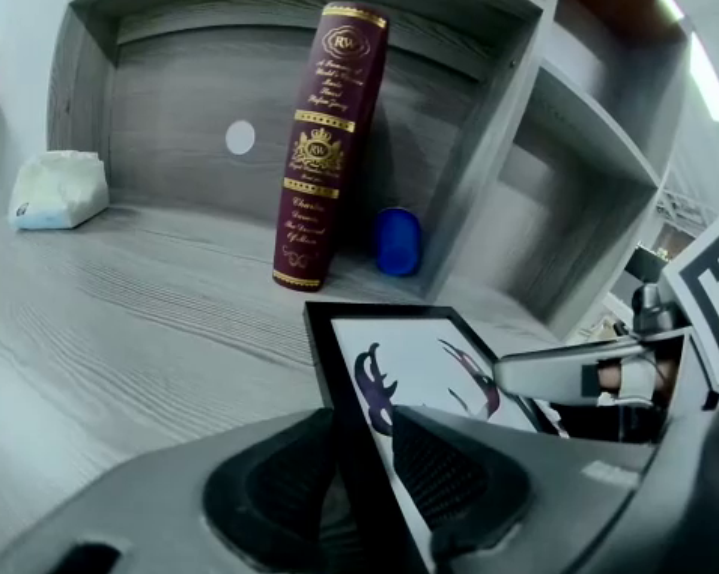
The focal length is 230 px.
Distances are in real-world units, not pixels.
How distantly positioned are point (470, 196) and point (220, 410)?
0.258 metres

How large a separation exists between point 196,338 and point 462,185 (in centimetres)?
27.7

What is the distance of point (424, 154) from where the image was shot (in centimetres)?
28.3

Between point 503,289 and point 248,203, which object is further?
point 503,289

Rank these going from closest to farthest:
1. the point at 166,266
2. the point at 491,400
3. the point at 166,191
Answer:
the point at 491,400
the point at 166,266
the point at 166,191

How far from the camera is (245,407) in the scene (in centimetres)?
9.8

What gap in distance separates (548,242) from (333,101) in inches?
15.81

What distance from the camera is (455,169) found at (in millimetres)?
259

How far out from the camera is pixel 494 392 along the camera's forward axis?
143 mm

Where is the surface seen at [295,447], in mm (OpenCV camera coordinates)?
(-24, 61, 73)

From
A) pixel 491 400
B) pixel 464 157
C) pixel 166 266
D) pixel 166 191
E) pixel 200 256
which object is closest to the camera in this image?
pixel 491 400

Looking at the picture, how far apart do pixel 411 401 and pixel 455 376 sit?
46 mm

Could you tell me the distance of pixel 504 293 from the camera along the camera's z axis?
363 millimetres

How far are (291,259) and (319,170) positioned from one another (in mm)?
73

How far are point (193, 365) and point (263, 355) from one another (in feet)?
0.137

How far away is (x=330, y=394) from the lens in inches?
4.36

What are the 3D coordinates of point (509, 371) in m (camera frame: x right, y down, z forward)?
(0.108, 0.060, 0.140)

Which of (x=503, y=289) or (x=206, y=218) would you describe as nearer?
(x=206, y=218)

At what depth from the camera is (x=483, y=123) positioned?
7.85 inches

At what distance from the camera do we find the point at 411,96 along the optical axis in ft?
0.805

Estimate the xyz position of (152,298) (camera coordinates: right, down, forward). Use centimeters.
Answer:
(-15.2, 0.6, 13.2)

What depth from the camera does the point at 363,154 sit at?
0.848ft

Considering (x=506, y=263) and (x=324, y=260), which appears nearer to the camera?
(x=324, y=260)
